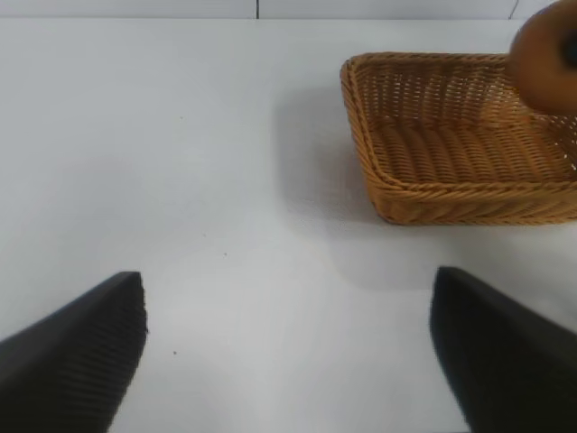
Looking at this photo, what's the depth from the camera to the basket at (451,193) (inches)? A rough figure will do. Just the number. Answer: 14
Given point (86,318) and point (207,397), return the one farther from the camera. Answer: point (207,397)
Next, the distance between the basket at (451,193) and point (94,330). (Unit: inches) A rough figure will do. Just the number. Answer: 12
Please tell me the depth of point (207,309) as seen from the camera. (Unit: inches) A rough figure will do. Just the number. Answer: 15
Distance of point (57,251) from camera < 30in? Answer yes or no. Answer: yes
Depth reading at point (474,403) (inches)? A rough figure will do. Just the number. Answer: 4
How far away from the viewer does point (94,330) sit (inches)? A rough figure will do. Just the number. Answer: 4
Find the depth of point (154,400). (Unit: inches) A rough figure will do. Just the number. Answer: 14
